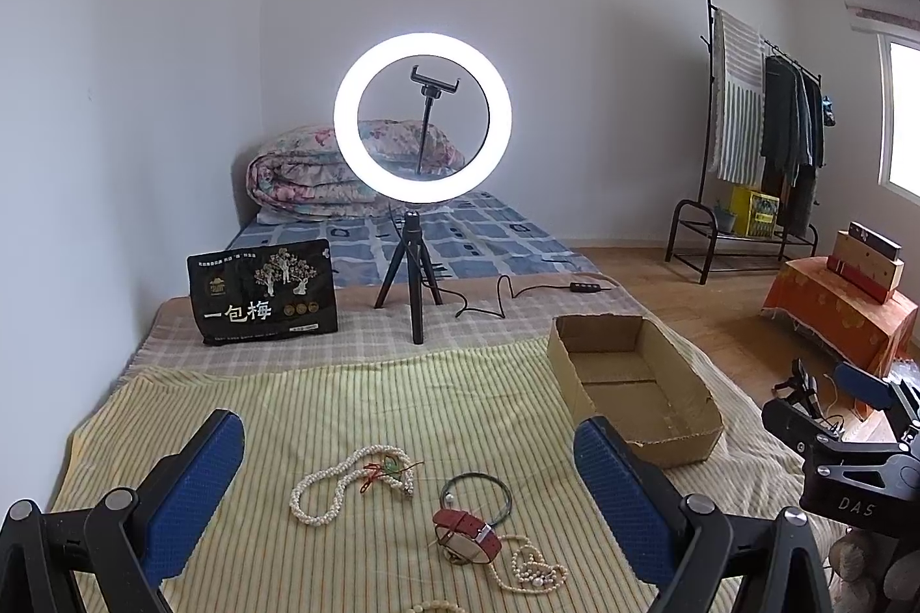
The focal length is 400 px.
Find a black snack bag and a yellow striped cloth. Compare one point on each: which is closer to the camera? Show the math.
Black snack bag: at (257, 292), depth ≈ 60.5 cm
Yellow striped cloth: at (293, 609), depth ≈ 25.1 cm
Comparison: 25.1 < 60.5
Answer: yellow striped cloth
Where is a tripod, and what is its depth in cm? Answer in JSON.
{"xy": [412, 245], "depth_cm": 63.4}
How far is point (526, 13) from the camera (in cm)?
148.6
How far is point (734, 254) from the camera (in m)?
2.02
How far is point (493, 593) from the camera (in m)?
0.27
